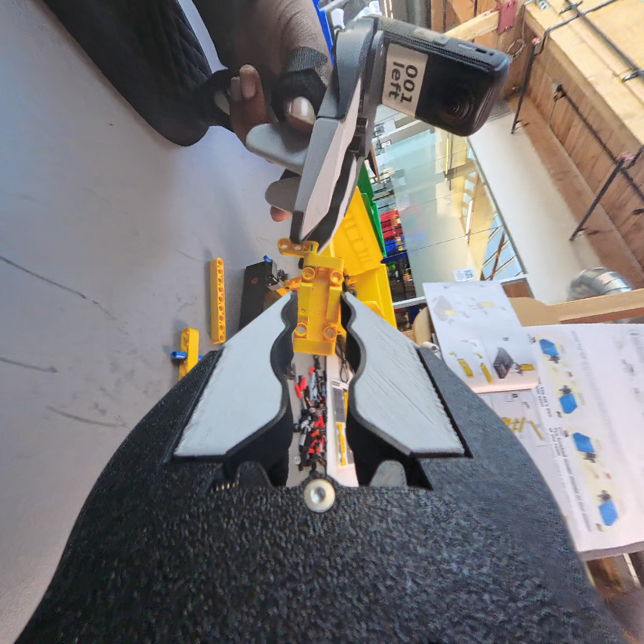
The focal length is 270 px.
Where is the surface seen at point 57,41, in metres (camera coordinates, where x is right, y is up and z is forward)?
(-0.142, 0.151, 0.145)

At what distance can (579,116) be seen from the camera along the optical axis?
3.694 metres

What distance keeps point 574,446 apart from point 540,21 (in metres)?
6.012

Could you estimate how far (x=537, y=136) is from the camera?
14.569ft

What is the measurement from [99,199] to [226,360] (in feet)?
0.445

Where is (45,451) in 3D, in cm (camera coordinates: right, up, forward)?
(-11.2, -5.2, 10.9)

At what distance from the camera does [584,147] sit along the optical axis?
3752 mm

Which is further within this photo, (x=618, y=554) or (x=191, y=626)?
(x=618, y=554)

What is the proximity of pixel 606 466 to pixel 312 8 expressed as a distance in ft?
1.893

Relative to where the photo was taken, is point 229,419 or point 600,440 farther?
point 600,440

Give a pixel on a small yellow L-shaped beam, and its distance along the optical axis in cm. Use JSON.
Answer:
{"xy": [289, 246], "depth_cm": 15.5}

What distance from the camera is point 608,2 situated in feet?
10.943

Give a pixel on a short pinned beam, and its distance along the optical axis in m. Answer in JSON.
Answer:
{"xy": [188, 348], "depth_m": 0.177}

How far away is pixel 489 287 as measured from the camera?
43.5cm

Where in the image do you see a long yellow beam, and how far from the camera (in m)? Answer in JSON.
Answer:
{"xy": [217, 300], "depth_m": 0.213}

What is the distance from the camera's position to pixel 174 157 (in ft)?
0.687

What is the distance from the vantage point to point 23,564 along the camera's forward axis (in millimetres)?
98

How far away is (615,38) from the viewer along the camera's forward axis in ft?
10.348

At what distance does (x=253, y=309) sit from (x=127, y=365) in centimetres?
11.4
